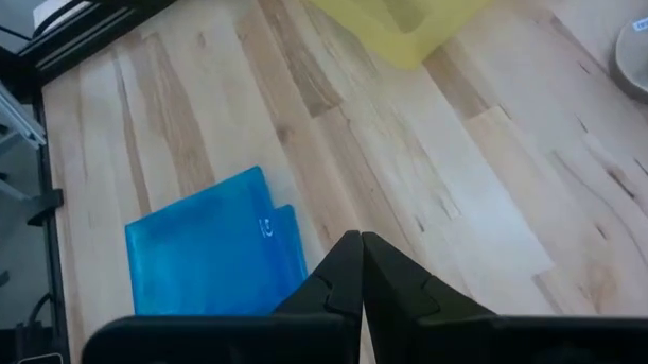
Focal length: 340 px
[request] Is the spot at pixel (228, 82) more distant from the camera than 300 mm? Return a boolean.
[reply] True
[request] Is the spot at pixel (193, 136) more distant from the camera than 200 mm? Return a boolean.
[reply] True
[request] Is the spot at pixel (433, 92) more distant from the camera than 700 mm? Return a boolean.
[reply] False
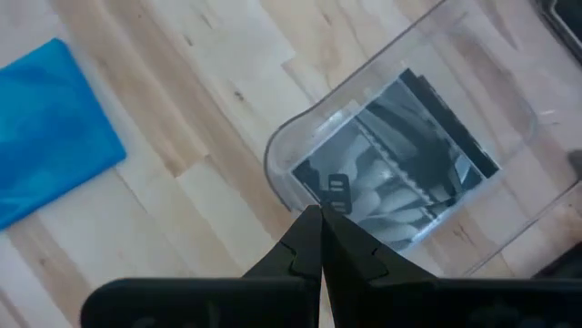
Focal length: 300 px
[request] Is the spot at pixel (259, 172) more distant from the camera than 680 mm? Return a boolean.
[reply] False
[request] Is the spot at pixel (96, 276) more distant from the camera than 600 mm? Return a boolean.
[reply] False
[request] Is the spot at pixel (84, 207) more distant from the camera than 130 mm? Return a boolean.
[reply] True
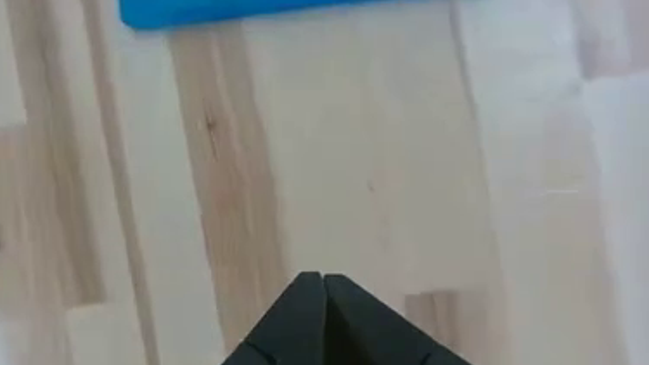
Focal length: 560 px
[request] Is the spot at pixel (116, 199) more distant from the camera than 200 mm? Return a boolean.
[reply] True
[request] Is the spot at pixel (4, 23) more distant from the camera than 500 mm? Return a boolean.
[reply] False
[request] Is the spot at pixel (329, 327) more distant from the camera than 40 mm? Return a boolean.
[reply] True
